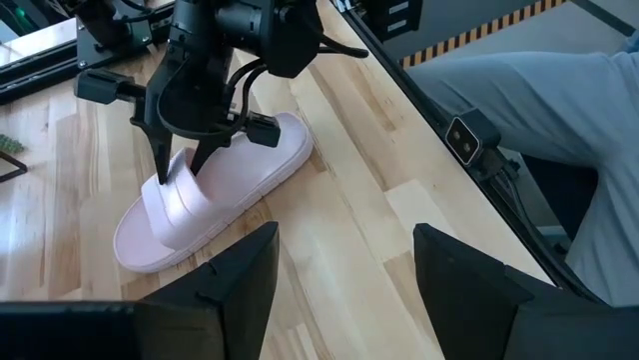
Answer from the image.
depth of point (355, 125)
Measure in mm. 422mm.
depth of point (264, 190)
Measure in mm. 374mm.
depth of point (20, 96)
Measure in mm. 542mm.
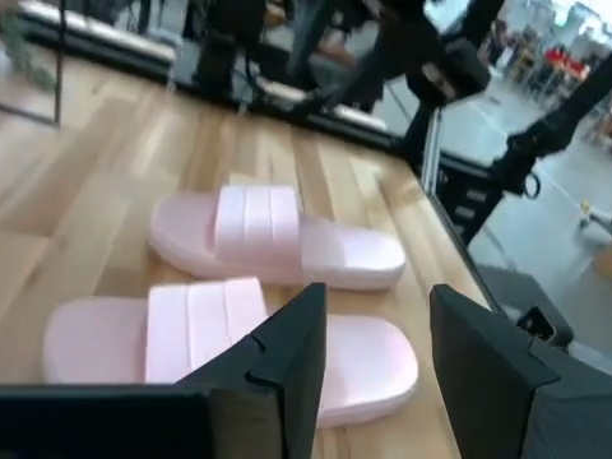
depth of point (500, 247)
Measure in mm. 2769mm.
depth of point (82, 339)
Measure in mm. 262mm.
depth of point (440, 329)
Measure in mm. 91mm.
